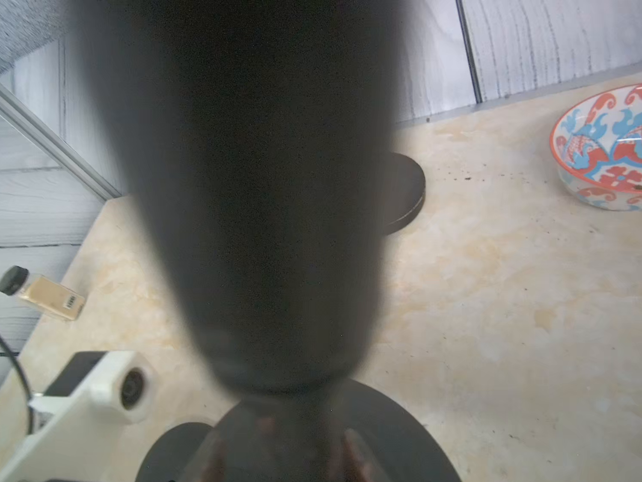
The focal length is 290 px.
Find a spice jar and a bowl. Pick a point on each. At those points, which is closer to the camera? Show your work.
Spice jar: pixel (56, 300), depth ≈ 46.5 cm
Bowl: pixel (624, 142), depth ≈ 25.7 cm
Comparison: 25.7 < 46.5
Closer to the camera: bowl
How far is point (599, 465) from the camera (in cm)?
19.3
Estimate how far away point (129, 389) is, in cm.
16.9
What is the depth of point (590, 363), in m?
0.219
